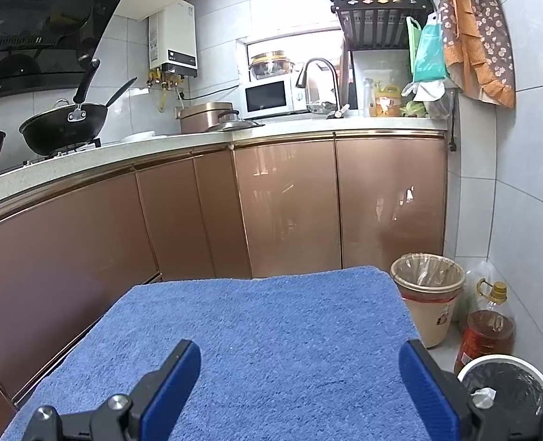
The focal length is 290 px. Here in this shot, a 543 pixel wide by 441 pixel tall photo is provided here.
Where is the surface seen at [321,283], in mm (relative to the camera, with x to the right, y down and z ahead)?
(95, 118, 534)

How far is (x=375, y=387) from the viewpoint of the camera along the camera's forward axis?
277 mm

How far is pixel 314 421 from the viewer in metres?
0.247

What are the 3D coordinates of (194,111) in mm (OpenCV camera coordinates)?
(-445, -632, 1547)

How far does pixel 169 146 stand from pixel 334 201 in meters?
0.692

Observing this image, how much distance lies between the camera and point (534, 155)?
1.679 feet

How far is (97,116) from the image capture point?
31.12 inches

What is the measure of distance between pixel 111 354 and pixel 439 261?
1.071m

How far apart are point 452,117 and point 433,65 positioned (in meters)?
0.211

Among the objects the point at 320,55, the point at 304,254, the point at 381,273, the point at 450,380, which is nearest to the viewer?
the point at 450,380

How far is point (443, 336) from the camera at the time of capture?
85.4cm

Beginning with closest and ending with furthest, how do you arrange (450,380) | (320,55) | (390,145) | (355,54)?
1. (450,380)
2. (390,145)
3. (355,54)
4. (320,55)

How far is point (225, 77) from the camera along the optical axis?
1.745 m

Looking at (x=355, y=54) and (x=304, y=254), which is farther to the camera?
(x=355, y=54)

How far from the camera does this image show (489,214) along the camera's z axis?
32.51 inches

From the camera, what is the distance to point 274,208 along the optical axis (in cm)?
129.2

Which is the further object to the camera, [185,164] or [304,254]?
[304,254]

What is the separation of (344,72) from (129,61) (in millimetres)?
1207

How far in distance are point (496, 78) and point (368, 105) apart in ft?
3.080

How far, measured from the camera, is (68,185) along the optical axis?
1.719ft

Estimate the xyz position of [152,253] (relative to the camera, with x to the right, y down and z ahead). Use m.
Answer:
(-0.347, 0.087, 0.789)

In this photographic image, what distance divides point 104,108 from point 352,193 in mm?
997

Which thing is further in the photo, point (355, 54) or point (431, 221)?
point (355, 54)
